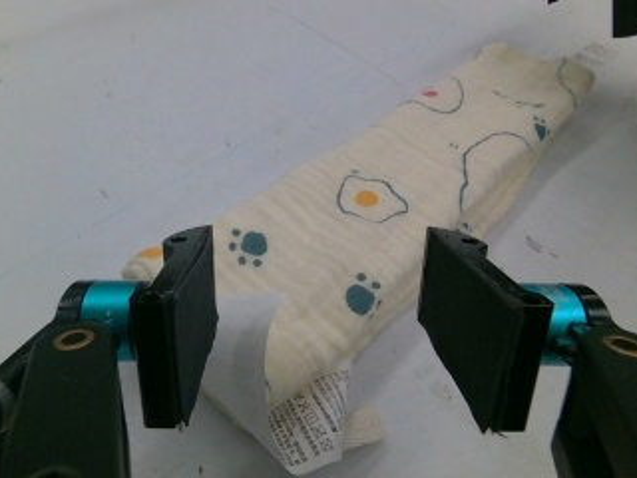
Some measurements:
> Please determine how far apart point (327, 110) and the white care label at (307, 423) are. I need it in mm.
Best guess: 180 mm.
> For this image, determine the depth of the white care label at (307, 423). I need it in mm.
The depth is 125 mm.
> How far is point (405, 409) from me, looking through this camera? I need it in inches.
6.1 in, roughly.
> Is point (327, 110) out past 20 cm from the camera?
Yes.
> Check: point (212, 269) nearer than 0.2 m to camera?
Yes.
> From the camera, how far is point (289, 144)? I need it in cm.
22.7 cm or so.
